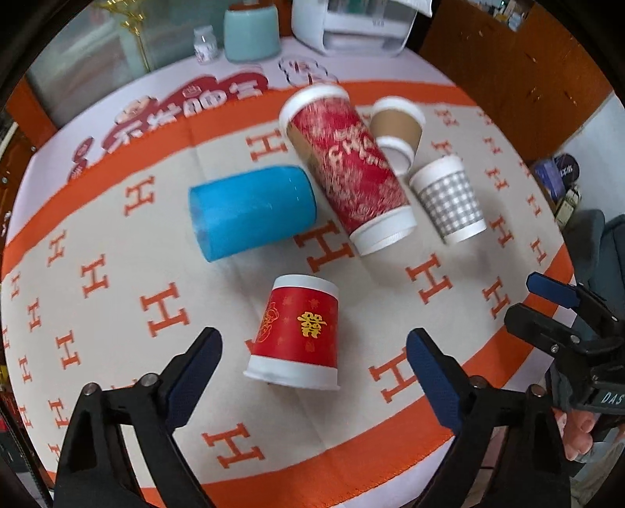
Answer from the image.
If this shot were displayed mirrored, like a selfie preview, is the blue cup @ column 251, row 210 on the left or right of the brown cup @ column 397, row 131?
right
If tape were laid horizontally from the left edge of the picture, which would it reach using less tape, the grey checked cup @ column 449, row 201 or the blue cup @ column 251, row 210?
the blue cup
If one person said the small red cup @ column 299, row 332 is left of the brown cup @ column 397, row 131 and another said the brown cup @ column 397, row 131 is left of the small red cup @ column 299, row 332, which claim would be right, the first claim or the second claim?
the first claim
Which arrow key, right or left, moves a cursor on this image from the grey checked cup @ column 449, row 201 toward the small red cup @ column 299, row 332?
left
